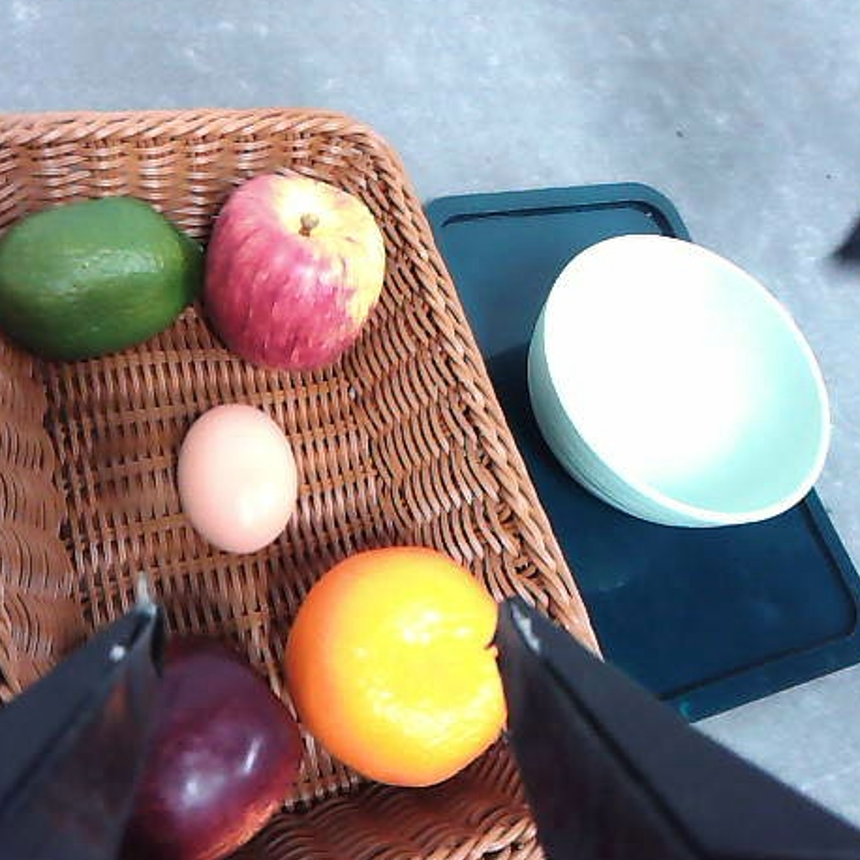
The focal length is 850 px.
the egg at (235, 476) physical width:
4.3 centimetres
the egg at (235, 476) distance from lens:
30.6 centimetres
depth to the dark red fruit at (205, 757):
24.5 centimetres
